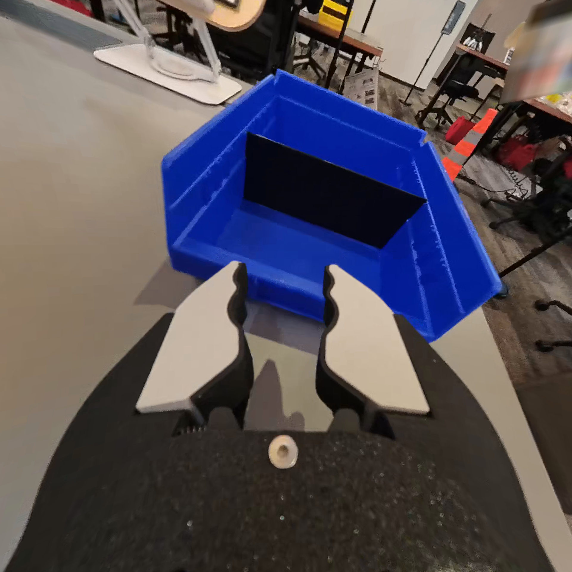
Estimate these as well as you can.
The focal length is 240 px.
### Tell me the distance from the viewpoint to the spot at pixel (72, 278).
18.2 cm

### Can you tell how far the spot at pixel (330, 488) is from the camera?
4.4 cm

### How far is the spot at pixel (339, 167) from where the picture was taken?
24.1 cm

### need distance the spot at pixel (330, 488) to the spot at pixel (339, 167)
25.6 cm

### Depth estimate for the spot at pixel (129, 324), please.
17.4 cm

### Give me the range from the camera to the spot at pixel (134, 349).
7.6 cm

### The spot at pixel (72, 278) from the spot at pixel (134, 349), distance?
15.7 cm

